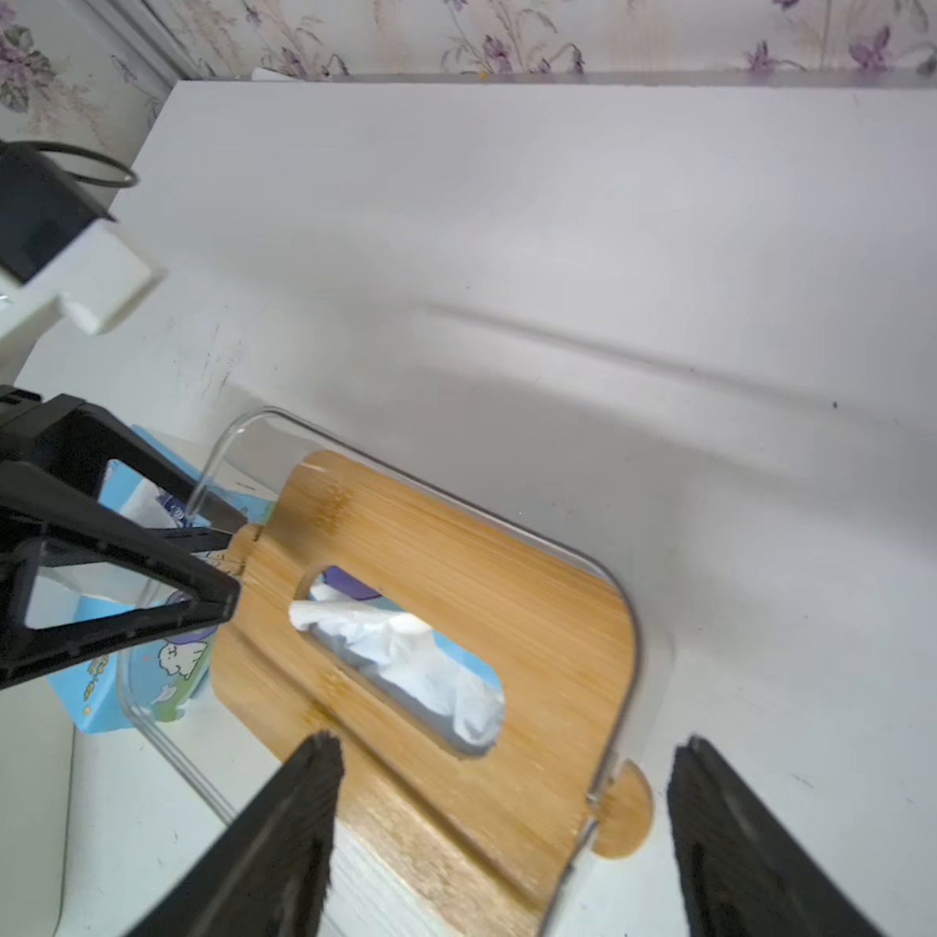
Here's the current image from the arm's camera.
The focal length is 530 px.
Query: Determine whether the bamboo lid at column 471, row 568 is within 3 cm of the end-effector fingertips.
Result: No.
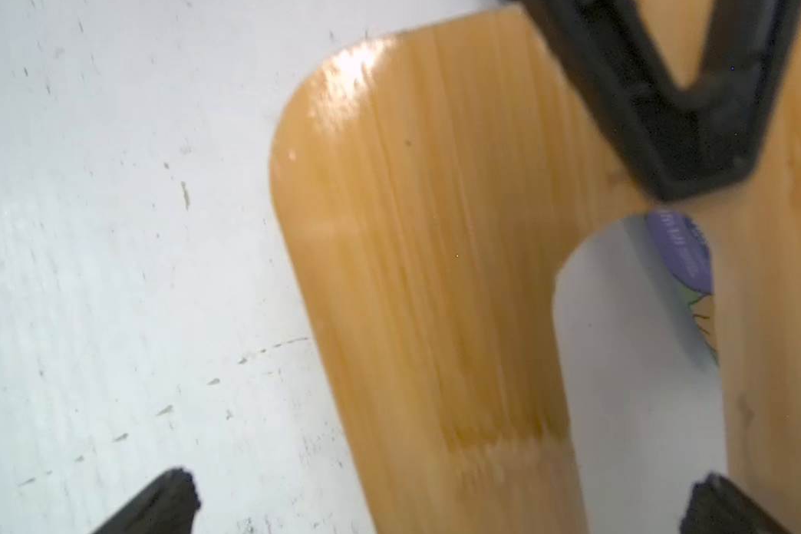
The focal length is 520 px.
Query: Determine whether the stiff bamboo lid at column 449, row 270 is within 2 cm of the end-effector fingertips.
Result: No.
